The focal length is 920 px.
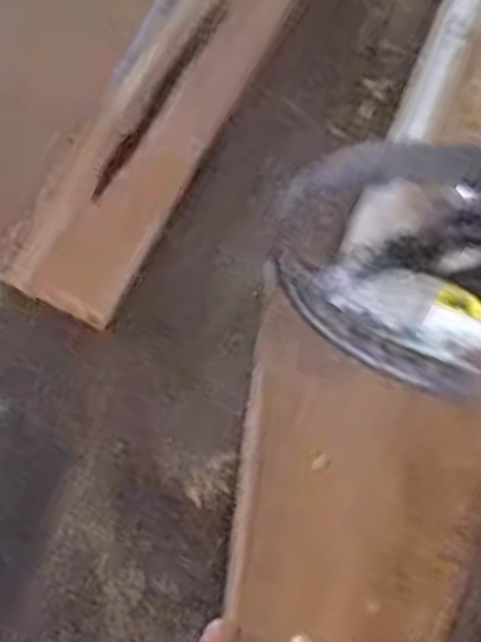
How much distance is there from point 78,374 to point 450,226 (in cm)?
30.2

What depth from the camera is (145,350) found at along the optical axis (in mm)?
692

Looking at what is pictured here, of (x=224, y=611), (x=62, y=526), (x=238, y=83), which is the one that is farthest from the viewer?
(x=238, y=83)

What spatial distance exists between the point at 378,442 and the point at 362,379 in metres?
0.049

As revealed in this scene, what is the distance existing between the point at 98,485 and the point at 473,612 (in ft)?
0.867

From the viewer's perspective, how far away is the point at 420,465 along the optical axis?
2.089ft

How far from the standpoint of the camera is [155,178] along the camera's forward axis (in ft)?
2.427

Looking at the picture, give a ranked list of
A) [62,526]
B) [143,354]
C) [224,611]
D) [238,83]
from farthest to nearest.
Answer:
1. [238,83]
2. [143,354]
3. [62,526]
4. [224,611]

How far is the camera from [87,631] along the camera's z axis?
58.4 centimetres

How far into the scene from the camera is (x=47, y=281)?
0.698 m

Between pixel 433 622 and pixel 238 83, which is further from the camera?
pixel 238 83

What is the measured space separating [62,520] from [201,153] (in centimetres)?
32.0

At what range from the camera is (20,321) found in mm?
686

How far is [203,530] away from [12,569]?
0.133 meters

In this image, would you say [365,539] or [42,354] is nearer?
[365,539]

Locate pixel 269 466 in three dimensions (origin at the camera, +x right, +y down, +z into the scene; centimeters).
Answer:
(2.0, 9.9, 62.0)

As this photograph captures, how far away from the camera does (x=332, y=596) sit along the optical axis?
0.582m

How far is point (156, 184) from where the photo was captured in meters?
0.738

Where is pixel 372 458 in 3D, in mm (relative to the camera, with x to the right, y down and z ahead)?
(91, 95, 636)

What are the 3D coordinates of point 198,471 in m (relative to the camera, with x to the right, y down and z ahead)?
(-0.030, 0.108, 0.650)

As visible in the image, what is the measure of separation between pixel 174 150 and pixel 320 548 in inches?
13.37

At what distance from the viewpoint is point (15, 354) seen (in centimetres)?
67.8
